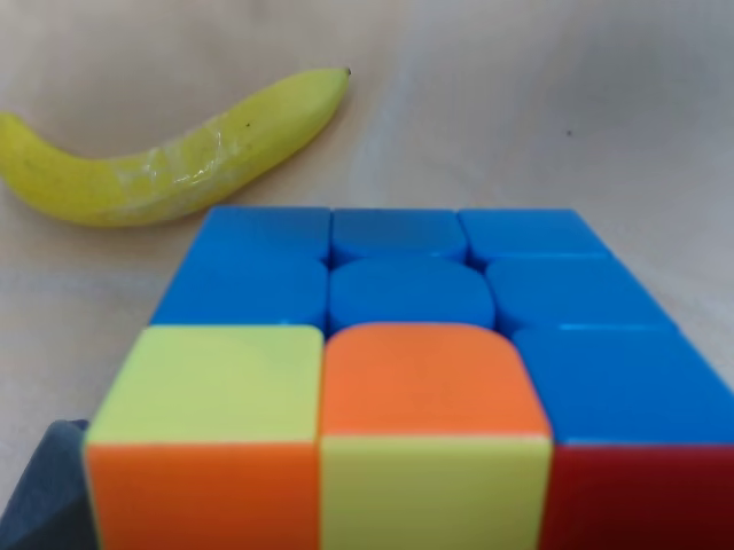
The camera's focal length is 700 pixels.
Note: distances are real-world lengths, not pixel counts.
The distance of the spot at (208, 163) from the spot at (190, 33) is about 9.0 centimetres.
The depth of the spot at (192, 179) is 34.3 centimetres.
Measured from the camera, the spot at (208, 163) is 34.1 centimetres away.
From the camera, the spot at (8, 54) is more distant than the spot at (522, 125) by 5.8 centimetres.
